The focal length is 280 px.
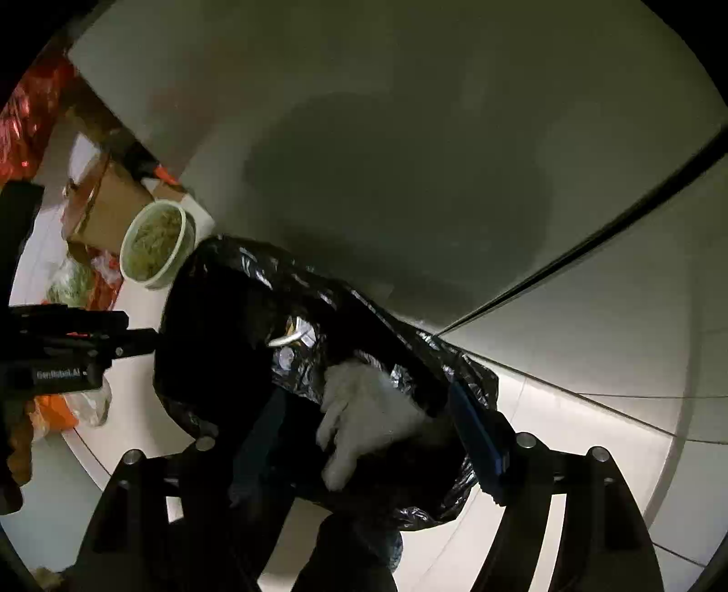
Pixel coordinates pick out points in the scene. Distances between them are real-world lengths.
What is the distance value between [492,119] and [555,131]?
0.023m

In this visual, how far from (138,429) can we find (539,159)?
87.1cm

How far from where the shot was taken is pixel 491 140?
0.268 feet

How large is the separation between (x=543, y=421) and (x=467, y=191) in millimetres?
537

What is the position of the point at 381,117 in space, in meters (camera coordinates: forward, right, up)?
(0.093, 0.006, 0.081)

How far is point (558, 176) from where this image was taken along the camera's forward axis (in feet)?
0.258

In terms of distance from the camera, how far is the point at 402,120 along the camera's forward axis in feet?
0.299

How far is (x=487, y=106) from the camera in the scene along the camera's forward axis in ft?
0.221

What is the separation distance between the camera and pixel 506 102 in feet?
0.201

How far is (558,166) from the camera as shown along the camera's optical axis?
0.074 meters

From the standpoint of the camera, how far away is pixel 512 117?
0.066 m

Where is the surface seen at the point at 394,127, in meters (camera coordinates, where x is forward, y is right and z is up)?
(0.097, 0.012, 0.079)

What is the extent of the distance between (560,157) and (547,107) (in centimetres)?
2.2

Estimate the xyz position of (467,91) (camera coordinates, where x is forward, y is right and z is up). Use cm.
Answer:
(6.5, 3.3, 7.3)

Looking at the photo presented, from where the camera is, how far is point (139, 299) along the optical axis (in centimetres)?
60.9

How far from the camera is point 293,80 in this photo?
8.3 cm
